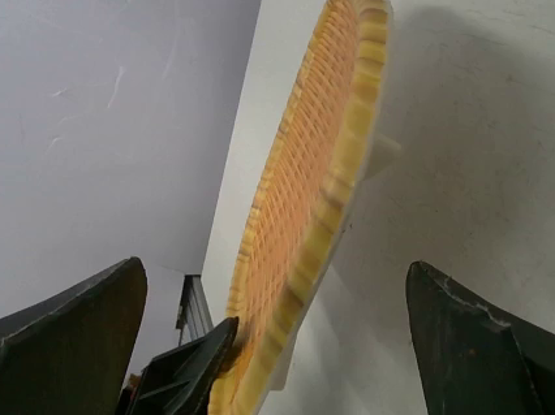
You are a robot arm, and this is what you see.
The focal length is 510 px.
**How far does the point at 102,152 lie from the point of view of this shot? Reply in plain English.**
The distance between the lens and the point at 102,152 is 66.9 cm.

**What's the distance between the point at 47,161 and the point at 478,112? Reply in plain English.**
The point at 47,161 and the point at 478,112 sit about 57.1 cm from each other.

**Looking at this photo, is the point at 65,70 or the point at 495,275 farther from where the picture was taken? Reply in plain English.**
Of the point at 65,70 and the point at 495,275, the one sitting further away is the point at 65,70.

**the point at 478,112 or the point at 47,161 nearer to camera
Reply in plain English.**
The nearer to the camera, of the point at 478,112 and the point at 47,161, is the point at 478,112.

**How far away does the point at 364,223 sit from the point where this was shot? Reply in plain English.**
The picture puts the point at 364,223 at a depth of 32.1 cm.

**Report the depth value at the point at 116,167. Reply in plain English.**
From the lens, the point at 116,167 is about 68.2 cm away.

